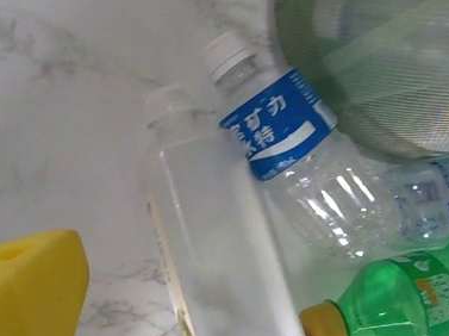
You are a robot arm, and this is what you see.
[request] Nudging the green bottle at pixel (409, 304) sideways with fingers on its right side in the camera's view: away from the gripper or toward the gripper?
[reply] Toward the gripper.
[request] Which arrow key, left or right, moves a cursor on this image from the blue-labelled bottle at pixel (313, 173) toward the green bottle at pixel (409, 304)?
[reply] Right.
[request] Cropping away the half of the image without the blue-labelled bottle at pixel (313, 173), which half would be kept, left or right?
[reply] Right.
